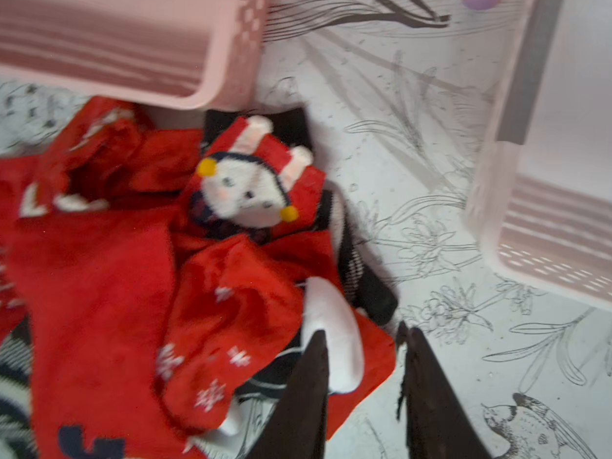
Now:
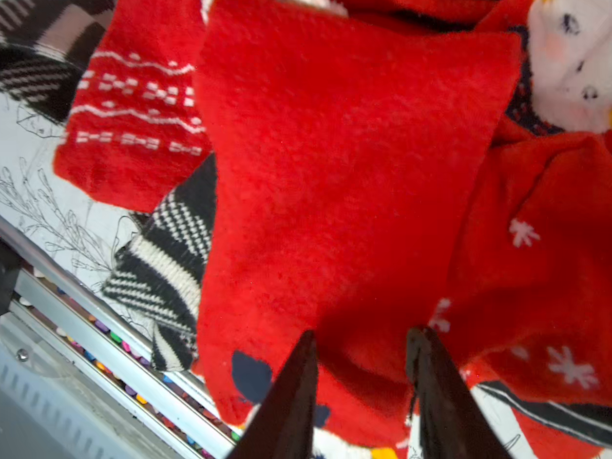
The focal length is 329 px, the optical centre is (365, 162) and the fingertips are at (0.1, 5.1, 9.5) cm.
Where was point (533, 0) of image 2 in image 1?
[203, 178]
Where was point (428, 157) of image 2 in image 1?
[137, 275]
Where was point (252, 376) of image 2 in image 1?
[72, 440]
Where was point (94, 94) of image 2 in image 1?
out of view
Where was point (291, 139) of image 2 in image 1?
[65, 288]
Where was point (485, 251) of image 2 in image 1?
[191, 315]
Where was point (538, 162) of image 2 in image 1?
[216, 257]
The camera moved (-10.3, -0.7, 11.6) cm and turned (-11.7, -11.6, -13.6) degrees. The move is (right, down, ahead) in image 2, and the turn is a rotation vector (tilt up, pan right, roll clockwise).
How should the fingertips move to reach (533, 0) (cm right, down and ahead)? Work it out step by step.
In image 1: (203, 178)
Lens distortion: small
Corrected for the turn = (203, 178) rotated by (11.7, 11.6, 13.6) degrees = (285, 83)
Disparity in x = 285 - 533 = -248 px
Pixels from centre = 285 - 365 = -80 px
Depth = (focal length * move right - pixels from centre * move ahead) / disparity = (329 * (-10.3) - (-80) * 11.6) / (-248) = (-3388.7 - (-928)) / (-248) = -2460.7 / (-248) = 9.9 cm
Right of the camera ~ 5.1 cm
Down from the camera ~ -4.6 cm
From the fingertips = (right, down, depth) - fingertips = (5.1, -4.6, 9.9) - (0.1, 5.1, 9.5) = (5.0, -9.7, 0.4) cm
Between the fingers? no
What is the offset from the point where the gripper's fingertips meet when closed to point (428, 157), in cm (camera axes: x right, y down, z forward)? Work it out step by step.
In image 1: (137, 275)
Lens distortion: small
Corrected for the turn = (137, 275) rotated by (11.7, 11.6, 13.6) degrees = (220, 155)
Disparity in x = 220 - 428 = -208 px
Pixels from centre = 220 - 365 = -145 px
Depth = (focal length * move right - pixels from centre * move ahead) / disparity = (329 * (-10.3) - (-145) * 11.6) / (-208) = (-3388.7 - (-1682)) / (-208) = -1706.7 / (-208) = 8.2 cm
Right of the camera = (x - centre x) * depth / focal length = (428 - 365) * 8.2 / 329 = 1.6 cm
Down from the camera = (y - centre y) * depth / focal length = (157 - 162) * 8.2 / 329 = -0.1 cm
From the fingertips = (right, down, depth) - fingertips = (1.6, -0.1, 8.2) - (0.1, 5.1, 9.5) = (1.5, -5.2, -1.3) cm
Between the fingers? no
